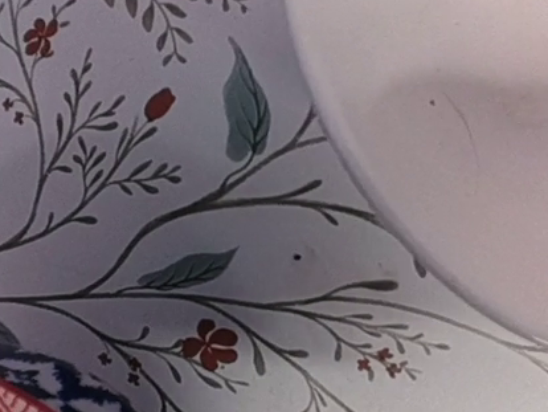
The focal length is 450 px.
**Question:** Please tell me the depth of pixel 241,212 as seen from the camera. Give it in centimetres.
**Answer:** I'd estimate 11.9 centimetres.

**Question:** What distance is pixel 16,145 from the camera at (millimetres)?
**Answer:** I'd estimate 124 millimetres.

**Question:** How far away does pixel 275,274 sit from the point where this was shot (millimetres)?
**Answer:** About 119 millimetres from the camera.

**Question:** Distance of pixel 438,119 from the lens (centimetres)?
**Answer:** Its depth is about 10.1 centimetres.

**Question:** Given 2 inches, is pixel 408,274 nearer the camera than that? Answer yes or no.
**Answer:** No

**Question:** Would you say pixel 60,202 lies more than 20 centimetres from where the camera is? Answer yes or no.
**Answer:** No

